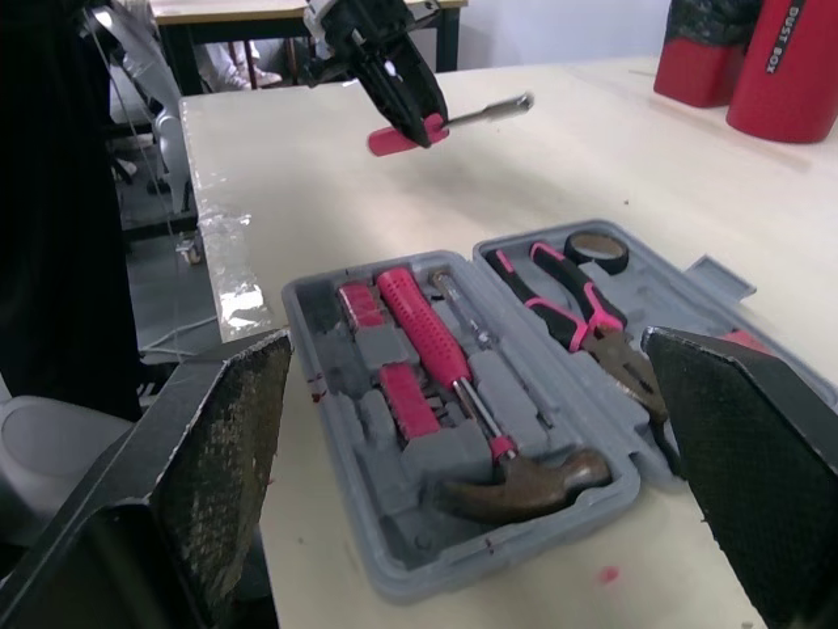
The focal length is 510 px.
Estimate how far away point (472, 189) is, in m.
0.464
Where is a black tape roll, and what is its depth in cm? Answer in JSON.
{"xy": [597, 248], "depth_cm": 35.2}
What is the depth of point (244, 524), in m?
0.073
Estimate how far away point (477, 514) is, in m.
0.203
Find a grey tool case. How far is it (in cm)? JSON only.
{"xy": [554, 400], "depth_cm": 24.8}
